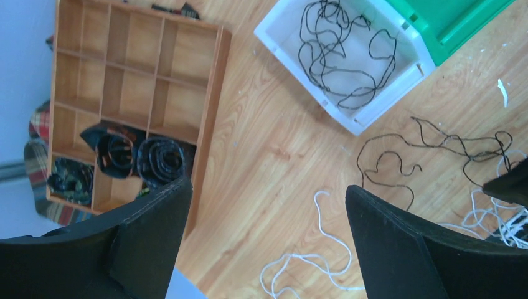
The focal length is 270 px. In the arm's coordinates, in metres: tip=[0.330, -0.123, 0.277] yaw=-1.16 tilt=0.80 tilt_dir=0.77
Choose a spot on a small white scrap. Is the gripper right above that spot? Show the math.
Small white scrap: pixel (501, 85)
Going straight down, the gripper lands at: (331, 143)
Error right in the picture ≈ 0.196 m
Error up in the picture ≈ 0.079 m
Picture right, in the arm's axes = (cos(yaw), sin(yaw)) = (cos(-1.16), sin(-1.16)) = (0.399, -0.917)
Picture up, in the arm's axes = (-sin(yaw), cos(yaw)) = (0.917, 0.399)
Move = error right × picture right + error up × picture up = 0.196 × (0.399, -0.917) + 0.079 × (0.917, 0.399) = (0.151, -0.148) m
New position = tip + move = (0.330, -0.123) + (0.151, -0.148) = (0.481, -0.271) m
Length of the move = √(0.151² + (-0.148)²) = 0.211 m
Lined up (within 0.02 m)? 0.211 ≥ 0.02, so no
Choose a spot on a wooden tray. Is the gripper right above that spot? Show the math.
Wooden tray: pixel (140, 57)
Going straight down, the gripper lands at: (331, 143)
Error right in the picture ≈ -0.309 m
Error up in the picture ≈ 0.130 m
Picture right, in the arm's axes = (cos(yaw), sin(yaw)) = (cos(-1.16), sin(-1.16)) = (0.399, -0.917)
Picture up, in the arm's axes = (-sin(yaw), cos(yaw)) = (0.917, 0.399)
Move = error right × picture right + error up × picture up = -0.309 × (0.399, -0.917) + 0.130 × (0.917, 0.399) = (-0.004, 0.335) m
New position = tip + move = (0.330, -0.123) + (-0.004, 0.335) = (0.326, 0.212) m
Length of the move = √((-0.004)² + 0.335²) = 0.335 m
Lined up (within 0.02 m)? 0.335 ≥ 0.02, so no
